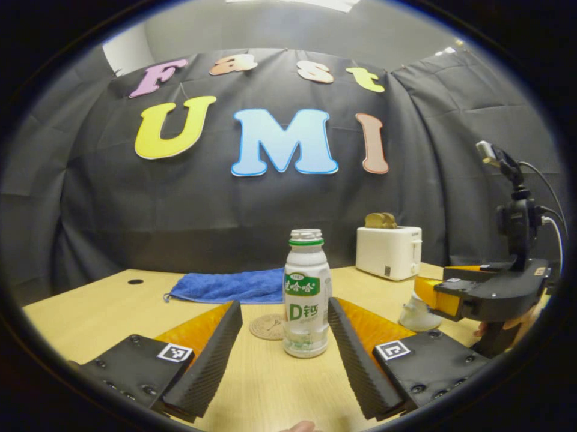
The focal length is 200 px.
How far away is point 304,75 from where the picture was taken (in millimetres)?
645

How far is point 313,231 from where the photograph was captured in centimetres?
21.2

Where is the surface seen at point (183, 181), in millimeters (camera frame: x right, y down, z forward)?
(-347, -131, 567)

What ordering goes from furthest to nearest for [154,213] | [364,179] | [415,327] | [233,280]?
[364,179] > [154,213] > [233,280] > [415,327]

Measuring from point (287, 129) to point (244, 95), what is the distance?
24.5 centimetres

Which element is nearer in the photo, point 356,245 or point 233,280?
point 233,280

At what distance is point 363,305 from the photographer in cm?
35.7

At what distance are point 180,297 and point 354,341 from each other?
1.436ft

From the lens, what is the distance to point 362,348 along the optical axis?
0.067m

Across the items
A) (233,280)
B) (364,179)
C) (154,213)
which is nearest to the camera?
(233,280)

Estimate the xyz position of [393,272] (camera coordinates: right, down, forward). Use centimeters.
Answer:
(30.3, 18.2, 47.5)

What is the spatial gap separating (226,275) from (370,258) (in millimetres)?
445

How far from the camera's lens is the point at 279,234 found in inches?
23.81

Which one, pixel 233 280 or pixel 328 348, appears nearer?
pixel 328 348

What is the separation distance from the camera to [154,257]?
563 millimetres

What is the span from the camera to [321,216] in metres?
0.630

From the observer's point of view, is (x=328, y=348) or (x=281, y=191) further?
(x=281, y=191)

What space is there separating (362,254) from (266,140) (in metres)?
0.537

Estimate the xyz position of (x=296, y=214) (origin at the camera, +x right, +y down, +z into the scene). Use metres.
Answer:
(0.024, -0.005, 0.613)

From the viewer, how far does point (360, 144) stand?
0.675m

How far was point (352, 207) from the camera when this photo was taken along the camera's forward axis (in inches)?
26.22

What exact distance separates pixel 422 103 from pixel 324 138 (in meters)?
0.755

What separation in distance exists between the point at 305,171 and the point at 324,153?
0.103 m
